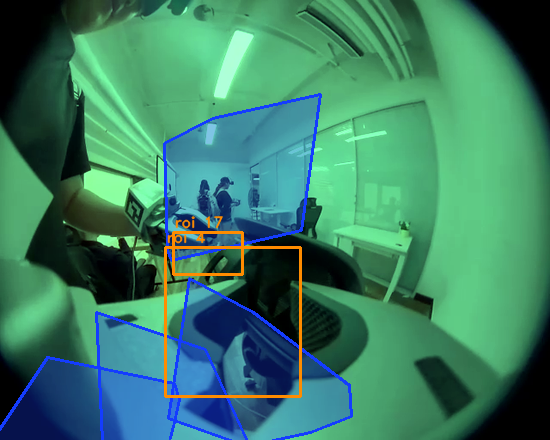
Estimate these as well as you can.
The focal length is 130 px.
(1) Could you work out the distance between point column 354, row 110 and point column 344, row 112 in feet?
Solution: About 0.6 ft.
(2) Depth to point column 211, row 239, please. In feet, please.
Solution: About 0.9 ft.
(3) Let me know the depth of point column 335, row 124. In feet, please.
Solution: About 5.7 ft.
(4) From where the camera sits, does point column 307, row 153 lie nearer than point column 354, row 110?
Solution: No.
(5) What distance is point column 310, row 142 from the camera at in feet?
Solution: About 7.5 ft.
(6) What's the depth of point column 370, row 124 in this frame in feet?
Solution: About 4.2 ft.
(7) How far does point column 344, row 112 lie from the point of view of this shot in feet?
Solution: About 5.1 ft.
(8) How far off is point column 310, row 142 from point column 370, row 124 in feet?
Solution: About 3.9 ft.
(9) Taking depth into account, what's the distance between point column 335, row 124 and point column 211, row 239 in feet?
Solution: About 8.2 ft.
